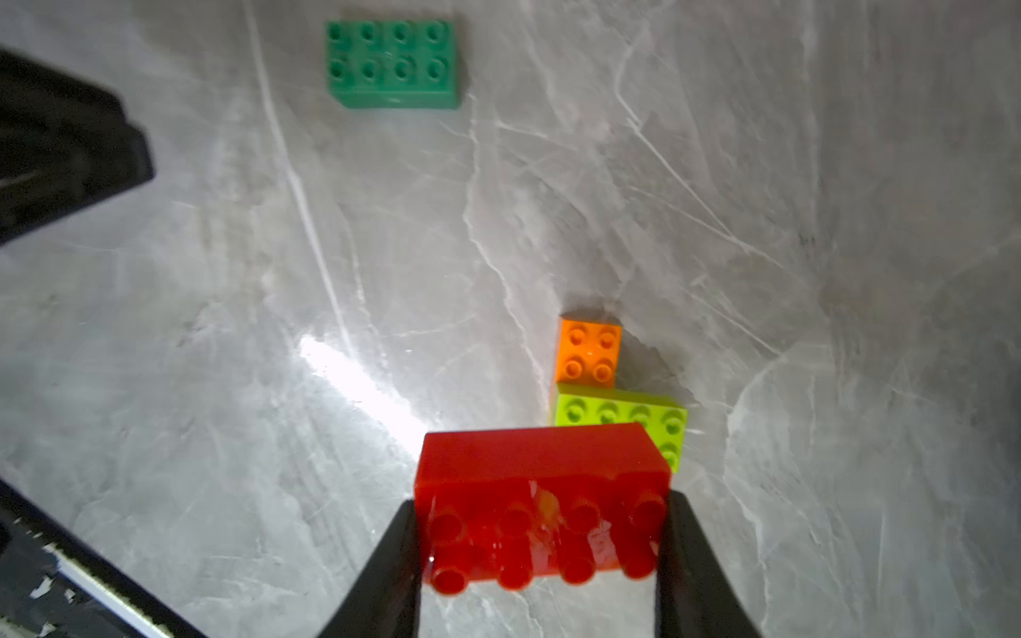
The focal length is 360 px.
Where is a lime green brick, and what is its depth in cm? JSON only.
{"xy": [586, 406], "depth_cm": 17.7}
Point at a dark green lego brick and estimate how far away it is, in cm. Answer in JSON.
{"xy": [391, 63], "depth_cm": 17.7}
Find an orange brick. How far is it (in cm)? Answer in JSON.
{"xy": [590, 342], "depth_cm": 19.2}
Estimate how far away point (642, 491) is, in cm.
8.7
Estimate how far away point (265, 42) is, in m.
0.20
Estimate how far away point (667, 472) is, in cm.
8.8
